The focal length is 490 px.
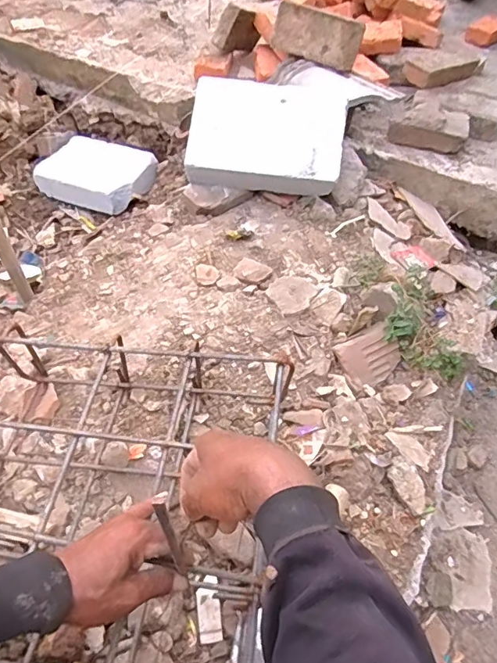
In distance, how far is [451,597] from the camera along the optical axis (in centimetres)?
76.5

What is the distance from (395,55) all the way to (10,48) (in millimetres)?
1134

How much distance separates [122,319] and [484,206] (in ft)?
2.857

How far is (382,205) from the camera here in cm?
114.0

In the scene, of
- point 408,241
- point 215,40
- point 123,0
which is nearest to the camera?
point 408,241

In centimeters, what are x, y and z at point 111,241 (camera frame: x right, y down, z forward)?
(-29.1, -19.0, 104.5)

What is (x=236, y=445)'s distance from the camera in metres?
0.363

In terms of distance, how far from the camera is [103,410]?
2.409ft

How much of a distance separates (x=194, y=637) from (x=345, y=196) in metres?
0.876

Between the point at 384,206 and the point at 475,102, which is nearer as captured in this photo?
the point at 384,206

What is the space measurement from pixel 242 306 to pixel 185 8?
1.312 metres

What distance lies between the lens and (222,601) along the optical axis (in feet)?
2.017

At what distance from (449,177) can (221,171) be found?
0.544 metres

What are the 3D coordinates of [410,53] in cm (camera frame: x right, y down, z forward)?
(44.8, -76.8, 137.4)

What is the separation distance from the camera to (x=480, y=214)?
1178mm

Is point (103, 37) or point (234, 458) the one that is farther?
point (103, 37)

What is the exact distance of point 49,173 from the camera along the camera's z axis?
4.494 ft

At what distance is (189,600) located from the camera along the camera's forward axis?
60.7cm

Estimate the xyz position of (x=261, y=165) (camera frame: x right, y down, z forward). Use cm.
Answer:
(2.6, -33.9, 100.9)

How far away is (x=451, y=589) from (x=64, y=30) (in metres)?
1.767

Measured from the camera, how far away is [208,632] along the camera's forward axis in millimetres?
594

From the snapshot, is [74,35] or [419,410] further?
[74,35]

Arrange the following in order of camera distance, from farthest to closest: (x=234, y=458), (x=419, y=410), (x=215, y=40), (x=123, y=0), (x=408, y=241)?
(x=123, y=0) > (x=215, y=40) > (x=408, y=241) > (x=419, y=410) > (x=234, y=458)
